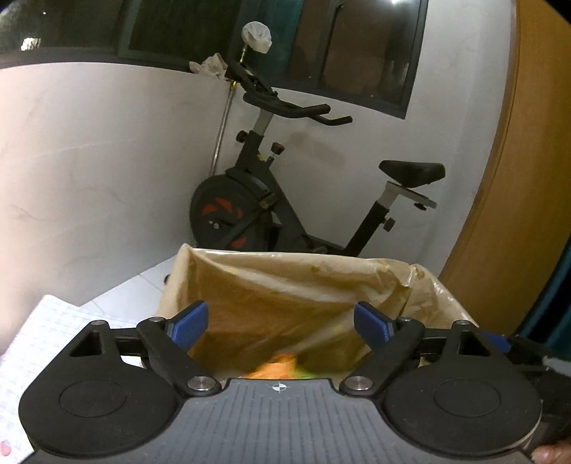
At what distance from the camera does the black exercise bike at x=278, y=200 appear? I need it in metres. 1.13 metres.
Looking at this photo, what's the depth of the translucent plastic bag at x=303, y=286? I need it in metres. 0.29 metres.
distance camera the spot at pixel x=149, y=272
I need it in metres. 1.33 metres.
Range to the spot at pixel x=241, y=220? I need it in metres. 1.18 metres.
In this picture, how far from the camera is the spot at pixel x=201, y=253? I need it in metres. 0.25 metres.
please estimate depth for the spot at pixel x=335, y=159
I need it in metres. 1.23 metres.
